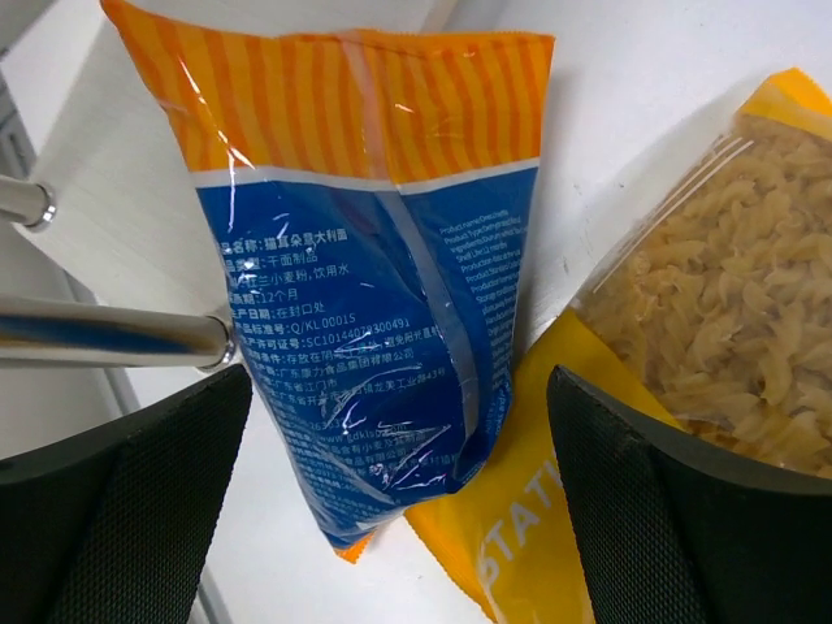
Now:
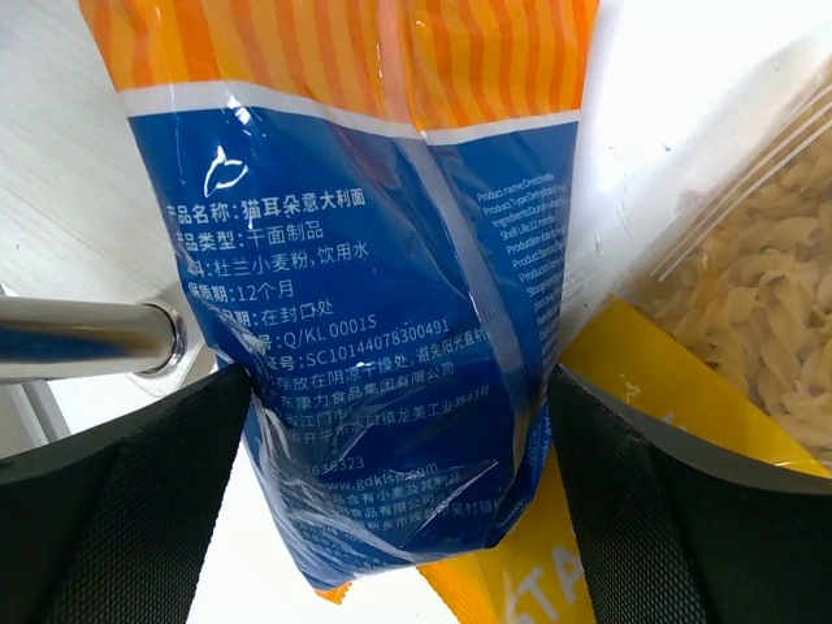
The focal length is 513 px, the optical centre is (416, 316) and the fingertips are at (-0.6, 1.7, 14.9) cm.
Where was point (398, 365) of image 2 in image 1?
[371, 349]
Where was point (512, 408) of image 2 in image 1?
[461, 385]
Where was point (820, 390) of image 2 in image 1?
[697, 371]
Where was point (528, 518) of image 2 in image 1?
[487, 477]
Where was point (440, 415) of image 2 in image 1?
[406, 387]
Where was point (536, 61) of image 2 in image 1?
[495, 125]
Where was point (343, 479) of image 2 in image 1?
[338, 433]
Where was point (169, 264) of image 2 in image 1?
[223, 286]
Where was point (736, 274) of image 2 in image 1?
[645, 285]
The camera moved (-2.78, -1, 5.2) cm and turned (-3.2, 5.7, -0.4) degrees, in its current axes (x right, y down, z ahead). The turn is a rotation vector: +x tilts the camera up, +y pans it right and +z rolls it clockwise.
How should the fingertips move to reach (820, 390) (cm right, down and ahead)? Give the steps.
In image 1: (697, 371)
Lens distortion: small
Corrected for the turn = (697, 371) rotated by (3.2, -5.7, 0.4) degrees = (633, 342)
Disparity in x = 633 - 820 = -187 px
Pixels from centre = 633 - 416 = 217 px
Depth = (focal length * move right - pixels from centre * move ahead) / disparity = (513 * (-2.78) - 217 * 5.2) / (-187) = (-1426.14 - 1128.4) / (-187) = -2554.54 / (-187) = 13.7 cm
Right of the camera ~ 11.0 cm
Down from the camera ~ 2.0 cm
From the fingertips = (right, down, depth) - fingertips = (11.0, 2.0, 13.7) - (-0.6, 1.7, 14.9) = (11.6, 0.3, -1.2) cm
Is that point where the fingertips would close? no
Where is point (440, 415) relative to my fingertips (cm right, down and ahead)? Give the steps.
In image 1: (406, 387)
Lens distortion: small
Corrected for the turn = (406, 387) rotated by (3.2, -5.7, 0.4) degrees = (354, 358)
Disparity in x = 354 - 440 = -86 px
Pixels from centre = 354 - 416 = -62 px
Depth = (focal length * move right - pixels from centre * move ahead) / disparity = (513 * (-2.78) - (-62) * 5.2) / (-86) = (-1426.14 - (-322.4)) / (-86) = -1103.74 / (-86) = 12.8 cm
Right of the camera = (x - centre x) * depth / focal length = (440 - 416) * 12.8 / 513 = 0.6 cm
Down from the camera = (y - centre y) * depth / focal length = (415 - 316) * 12.8 / 513 = 2.5 cm
From the fingertips = (right, down, depth) - fingertips = (0.6, 2.5, 12.8) - (-0.6, 1.7, 14.9) = (1.2, 0.8, -2.1) cm
Is that point where the fingertips would close? maybe
